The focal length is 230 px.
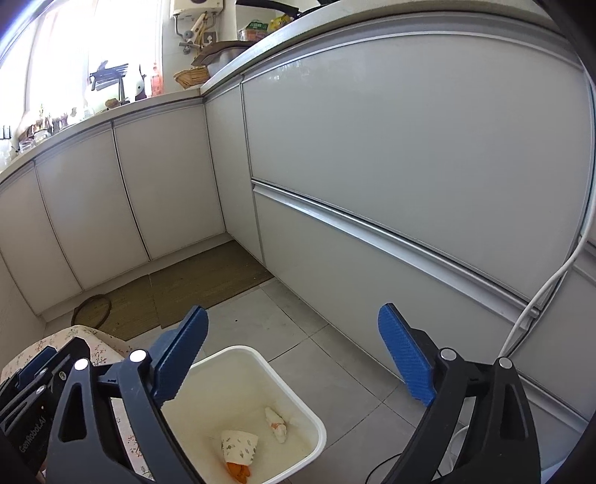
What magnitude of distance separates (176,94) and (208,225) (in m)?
0.615

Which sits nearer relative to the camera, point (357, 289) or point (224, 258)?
point (357, 289)

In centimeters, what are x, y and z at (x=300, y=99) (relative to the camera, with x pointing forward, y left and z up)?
(36.5, -1.4, 27.3)

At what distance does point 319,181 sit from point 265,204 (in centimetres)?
25.5

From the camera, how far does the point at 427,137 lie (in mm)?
220

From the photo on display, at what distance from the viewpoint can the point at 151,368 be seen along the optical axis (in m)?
0.061

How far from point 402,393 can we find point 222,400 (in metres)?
0.429

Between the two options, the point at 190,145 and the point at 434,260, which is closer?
the point at 434,260

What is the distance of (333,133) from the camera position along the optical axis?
342 millimetres

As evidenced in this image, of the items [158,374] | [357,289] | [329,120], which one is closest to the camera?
[158,374]

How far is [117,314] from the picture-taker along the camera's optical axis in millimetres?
719

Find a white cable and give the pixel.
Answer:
[551,282]

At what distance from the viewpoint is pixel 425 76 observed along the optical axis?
18.0 cm

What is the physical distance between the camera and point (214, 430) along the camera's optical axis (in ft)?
1.215

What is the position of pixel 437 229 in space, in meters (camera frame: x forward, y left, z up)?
(0.257, -0.187, 0.022)

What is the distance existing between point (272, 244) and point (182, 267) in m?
0.557

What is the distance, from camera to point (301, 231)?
1.749ft

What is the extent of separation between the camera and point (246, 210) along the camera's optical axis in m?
0.767
